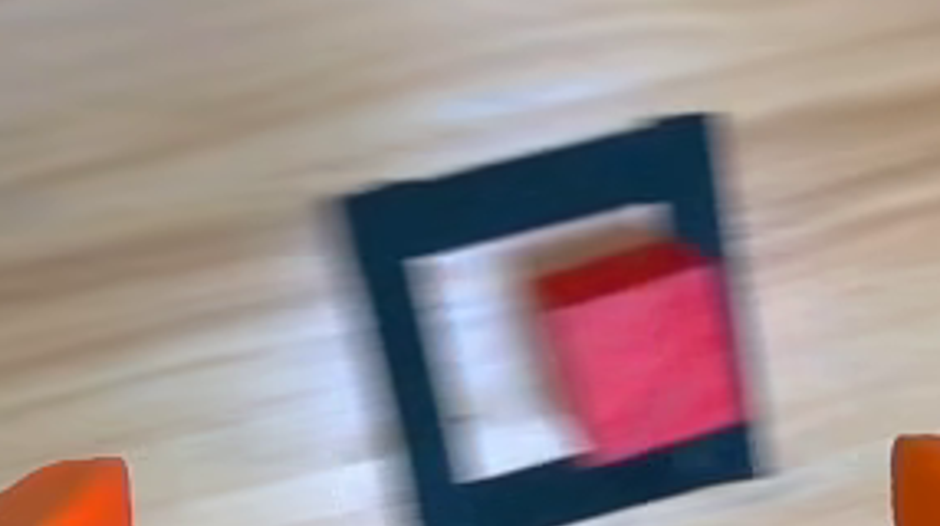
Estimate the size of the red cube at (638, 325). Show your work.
True span ≈ 4.7 cm
Edge pixels: (618, 255), (671, 441)
Apparent span = √((671 − 618)² + (441 − 255)²) = 193 px
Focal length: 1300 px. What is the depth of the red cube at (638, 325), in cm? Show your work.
Depth = focal length × true span / apparent span = 1300 × 4.7 / 193 = 31.7 cm
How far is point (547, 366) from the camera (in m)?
0.341
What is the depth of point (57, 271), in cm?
31.8
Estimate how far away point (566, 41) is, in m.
0.317
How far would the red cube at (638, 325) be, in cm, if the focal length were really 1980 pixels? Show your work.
Depth = focal length × true span / apparent span = 1980 × 4.7 / 193 = 48.2 cm
